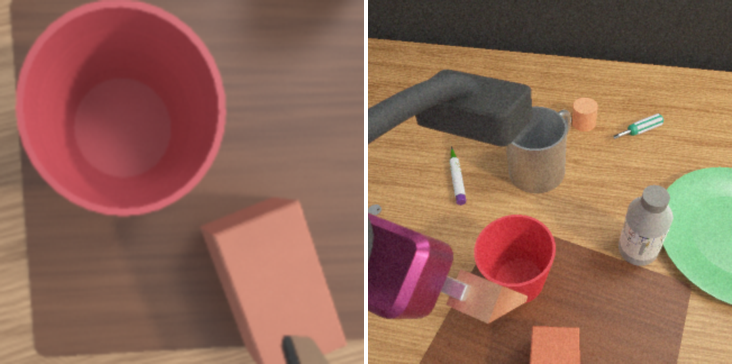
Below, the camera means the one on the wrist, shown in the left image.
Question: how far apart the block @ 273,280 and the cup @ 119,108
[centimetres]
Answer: Looks like 13.3 centimetres.

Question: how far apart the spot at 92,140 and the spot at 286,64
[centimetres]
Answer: Looks like 12.6 centimetres.

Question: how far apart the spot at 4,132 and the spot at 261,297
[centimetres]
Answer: Looks like 17.6 centimetres.

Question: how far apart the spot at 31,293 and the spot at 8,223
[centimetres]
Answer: Looks like 4.6 centimetres.

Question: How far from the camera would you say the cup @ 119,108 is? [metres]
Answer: Close to 0.284 metres.

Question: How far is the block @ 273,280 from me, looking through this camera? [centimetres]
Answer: Around 25.5 centimetres.

